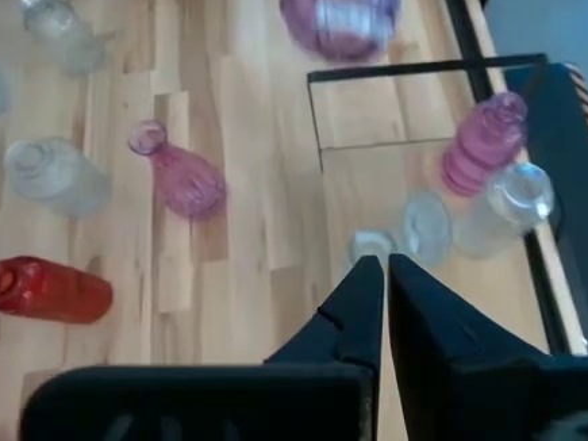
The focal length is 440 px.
| Euclidean distance to the ribbed pink vase at (488, 142) from fingertips | 30 centimetres |
